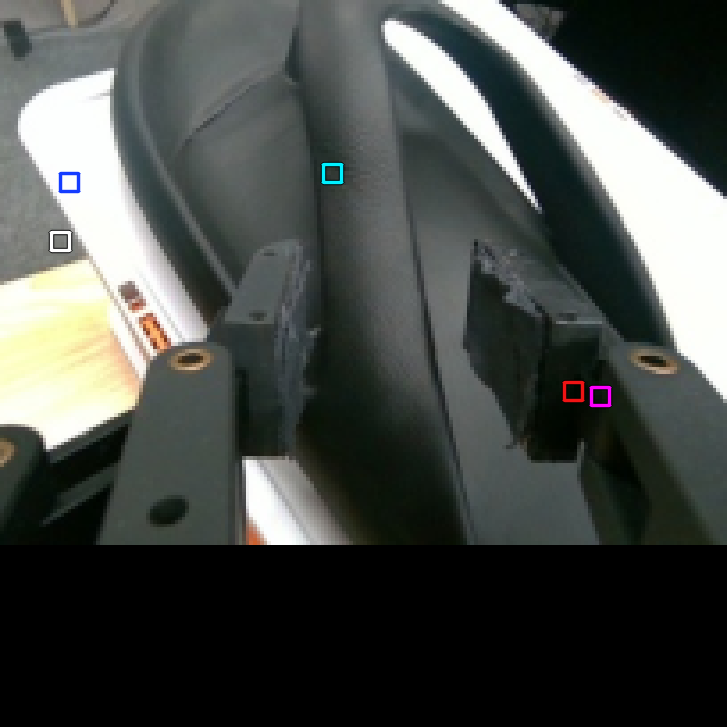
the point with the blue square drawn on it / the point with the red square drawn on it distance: 154 mm
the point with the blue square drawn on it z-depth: 152 mm
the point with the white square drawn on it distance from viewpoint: 973 mm
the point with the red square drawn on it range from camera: 81 mm
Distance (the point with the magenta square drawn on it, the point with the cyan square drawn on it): 70 mm
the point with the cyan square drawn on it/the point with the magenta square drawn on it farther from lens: the point with the cyan square drawn on it
